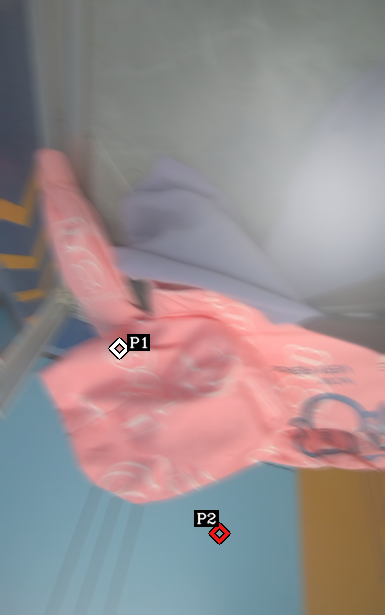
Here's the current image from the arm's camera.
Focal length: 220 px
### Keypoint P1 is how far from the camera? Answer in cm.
18.3 cm.

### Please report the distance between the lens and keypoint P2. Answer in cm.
39.2 cm.

